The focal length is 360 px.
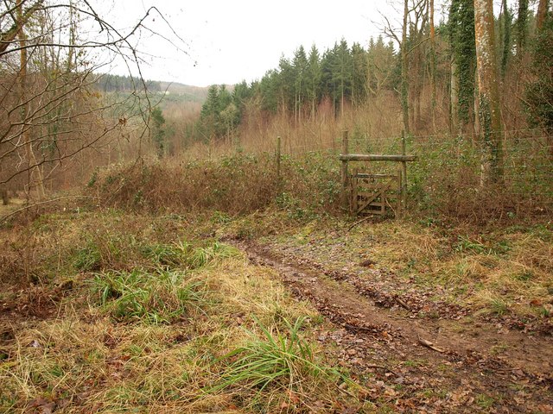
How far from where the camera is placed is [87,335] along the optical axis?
13.3 ft

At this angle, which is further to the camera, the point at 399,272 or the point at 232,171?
the point at 232,171

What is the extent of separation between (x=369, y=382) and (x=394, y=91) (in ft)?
81.5

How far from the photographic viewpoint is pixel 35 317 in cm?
456

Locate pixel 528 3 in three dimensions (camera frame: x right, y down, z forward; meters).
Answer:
(10.98, -8.91, 15.87)

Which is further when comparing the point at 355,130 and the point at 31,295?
the point at 355,130

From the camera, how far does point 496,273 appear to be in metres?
5.46

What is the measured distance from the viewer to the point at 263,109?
39.4 meters

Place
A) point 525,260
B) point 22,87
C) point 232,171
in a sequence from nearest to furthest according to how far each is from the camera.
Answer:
1. point 22,87
2. point 525,260
3. point 232,171

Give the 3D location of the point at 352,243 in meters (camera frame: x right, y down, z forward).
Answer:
(1.64, 0.79, 7.80)

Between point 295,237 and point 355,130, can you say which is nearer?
point 295,237

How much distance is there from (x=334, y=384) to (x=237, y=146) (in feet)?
45.9

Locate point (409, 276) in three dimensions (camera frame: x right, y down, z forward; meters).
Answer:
(2.20, 1.14, 5.99)

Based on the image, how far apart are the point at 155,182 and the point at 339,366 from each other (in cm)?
1156

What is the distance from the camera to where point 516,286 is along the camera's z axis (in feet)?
16.7

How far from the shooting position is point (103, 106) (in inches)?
173

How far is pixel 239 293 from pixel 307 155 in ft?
24.2

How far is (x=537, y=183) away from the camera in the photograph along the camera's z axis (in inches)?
274

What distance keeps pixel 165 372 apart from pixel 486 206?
260 inches

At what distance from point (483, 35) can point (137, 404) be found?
342 inches

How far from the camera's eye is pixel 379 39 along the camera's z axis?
3131cm

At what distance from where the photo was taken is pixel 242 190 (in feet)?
38.3

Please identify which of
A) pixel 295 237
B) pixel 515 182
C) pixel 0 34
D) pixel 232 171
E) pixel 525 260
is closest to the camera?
pixel 0 34
